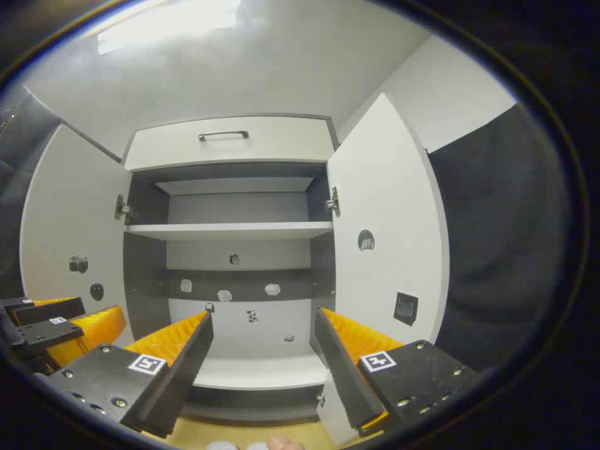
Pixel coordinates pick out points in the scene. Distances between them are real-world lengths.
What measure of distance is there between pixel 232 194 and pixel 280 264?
1.083 ft

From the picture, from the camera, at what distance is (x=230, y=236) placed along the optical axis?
51.7cm

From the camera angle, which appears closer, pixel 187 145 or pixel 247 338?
pixel 187 145

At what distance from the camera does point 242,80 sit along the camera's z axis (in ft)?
2.542

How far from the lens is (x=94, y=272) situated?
0.210 m

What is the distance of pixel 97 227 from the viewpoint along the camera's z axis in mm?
232

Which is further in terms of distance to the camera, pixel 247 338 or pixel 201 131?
pixel 247 338

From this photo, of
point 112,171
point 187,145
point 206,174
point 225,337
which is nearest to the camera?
point 112,171

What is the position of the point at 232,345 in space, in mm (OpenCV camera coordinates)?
(-218, 494, 575)

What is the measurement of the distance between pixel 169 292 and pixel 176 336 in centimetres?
65.1

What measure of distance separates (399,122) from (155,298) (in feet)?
2.470

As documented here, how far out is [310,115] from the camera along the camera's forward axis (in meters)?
0.498

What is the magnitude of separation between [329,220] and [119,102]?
1.290 meters

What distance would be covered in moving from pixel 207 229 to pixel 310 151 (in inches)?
12.22

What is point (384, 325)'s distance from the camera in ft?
0.793

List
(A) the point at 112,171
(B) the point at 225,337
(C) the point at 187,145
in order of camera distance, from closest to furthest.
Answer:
(A) the point at 112,171
(C) the point at 187,145
(B) the point at 225,337

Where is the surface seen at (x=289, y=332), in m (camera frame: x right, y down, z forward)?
(-0.022, 0.430, 0.629)

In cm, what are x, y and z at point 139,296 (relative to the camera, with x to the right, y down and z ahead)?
(-40.9, 21.5, 37.2)

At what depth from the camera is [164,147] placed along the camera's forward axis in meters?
0.375

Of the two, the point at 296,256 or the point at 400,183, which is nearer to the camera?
the point at 400,183

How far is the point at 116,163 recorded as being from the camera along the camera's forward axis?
282 mm

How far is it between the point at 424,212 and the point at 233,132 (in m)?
0.430

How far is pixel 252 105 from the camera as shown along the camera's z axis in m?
1.013
